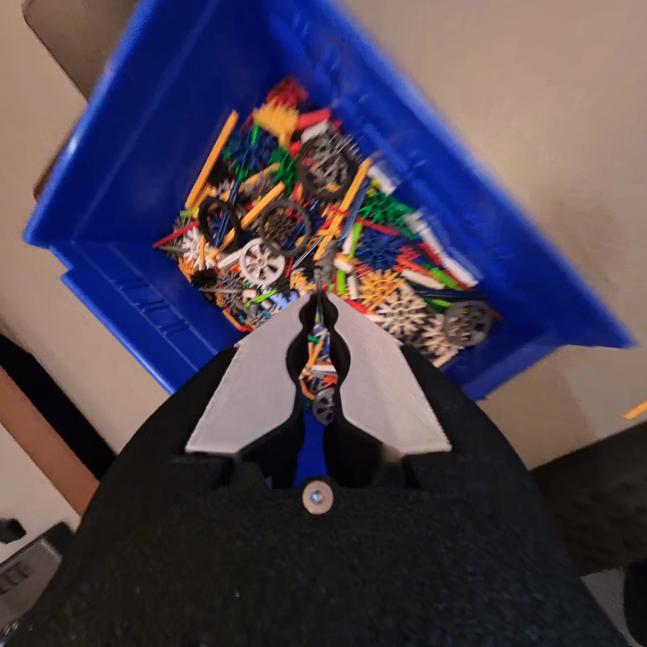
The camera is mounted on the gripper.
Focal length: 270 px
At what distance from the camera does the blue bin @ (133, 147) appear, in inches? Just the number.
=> 7.0
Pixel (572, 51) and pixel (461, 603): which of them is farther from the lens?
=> pixel (572, 51)
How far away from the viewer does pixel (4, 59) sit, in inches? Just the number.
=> 10.2
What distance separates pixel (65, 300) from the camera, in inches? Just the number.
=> 12.1
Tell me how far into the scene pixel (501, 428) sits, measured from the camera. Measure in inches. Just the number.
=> 9.7
